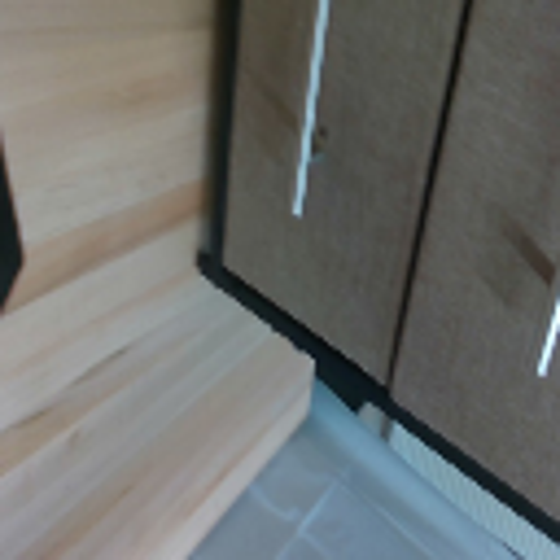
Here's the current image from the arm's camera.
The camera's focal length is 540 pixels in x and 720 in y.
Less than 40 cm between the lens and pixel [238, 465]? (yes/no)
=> No
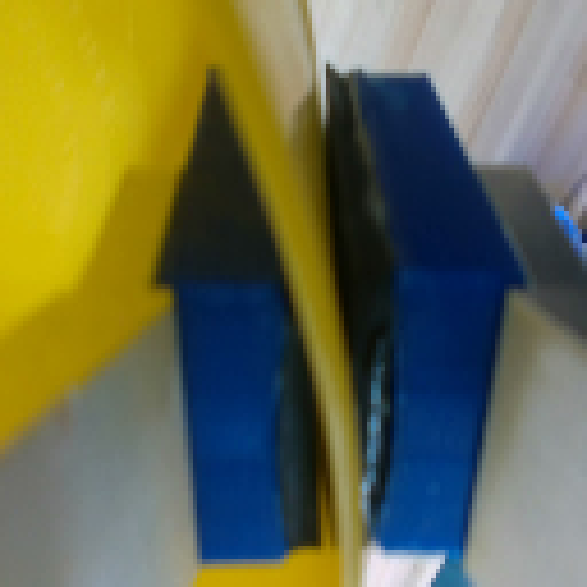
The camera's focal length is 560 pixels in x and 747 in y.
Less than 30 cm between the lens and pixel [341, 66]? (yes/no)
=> No
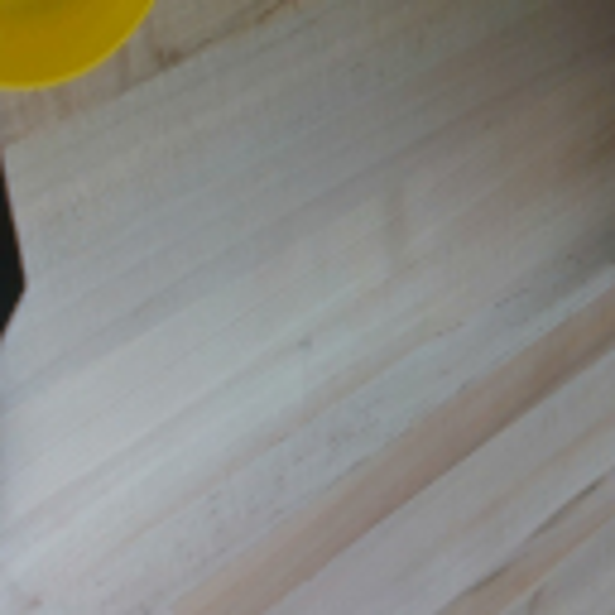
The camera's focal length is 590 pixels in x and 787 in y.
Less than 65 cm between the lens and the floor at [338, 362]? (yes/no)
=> Yes
